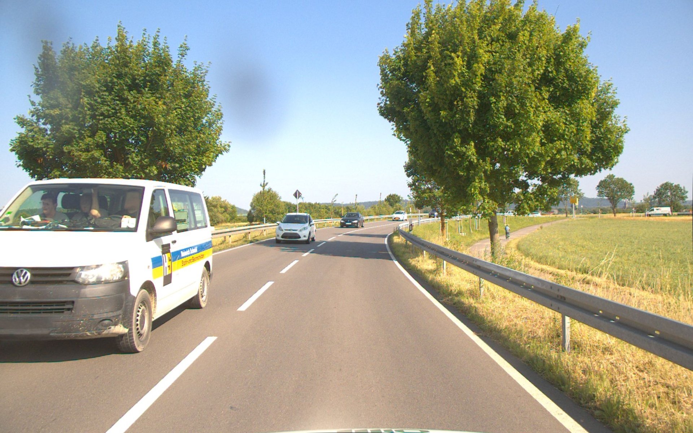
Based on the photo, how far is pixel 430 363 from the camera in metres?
6.12

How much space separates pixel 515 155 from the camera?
1819 centimetres

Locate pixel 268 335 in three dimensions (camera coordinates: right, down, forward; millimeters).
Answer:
(-1064, 1484, 7410)

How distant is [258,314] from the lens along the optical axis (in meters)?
8.82

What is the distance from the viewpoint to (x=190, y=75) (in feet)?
75.1

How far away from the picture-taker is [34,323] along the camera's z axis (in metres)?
7.25

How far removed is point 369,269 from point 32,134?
1329 cm

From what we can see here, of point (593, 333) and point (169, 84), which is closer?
point (593, 333)

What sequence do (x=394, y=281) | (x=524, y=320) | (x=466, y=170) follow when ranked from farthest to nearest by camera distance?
1. (x=466, y=170)
2. (x=394, y=281)
3. (x=524, y=320)

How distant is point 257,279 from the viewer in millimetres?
13526

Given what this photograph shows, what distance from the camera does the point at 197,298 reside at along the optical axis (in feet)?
33.7

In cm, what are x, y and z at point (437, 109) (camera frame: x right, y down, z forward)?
(290, -334, 1971)

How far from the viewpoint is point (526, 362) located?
20.4 feet

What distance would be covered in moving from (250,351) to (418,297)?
16.4 ft

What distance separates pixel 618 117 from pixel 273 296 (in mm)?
15405

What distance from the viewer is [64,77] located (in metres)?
21.7

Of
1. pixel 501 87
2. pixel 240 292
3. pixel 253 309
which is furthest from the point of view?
pixel 501 87

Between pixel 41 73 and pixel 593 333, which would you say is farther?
pixel 41 73

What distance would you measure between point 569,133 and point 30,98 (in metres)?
19.4

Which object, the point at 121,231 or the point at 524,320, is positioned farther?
the point at 524,320

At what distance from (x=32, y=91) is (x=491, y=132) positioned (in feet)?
53.0

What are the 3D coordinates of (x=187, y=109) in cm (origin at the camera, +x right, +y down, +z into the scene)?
(-626, -375, 2218)

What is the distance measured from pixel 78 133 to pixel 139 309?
1560 cm
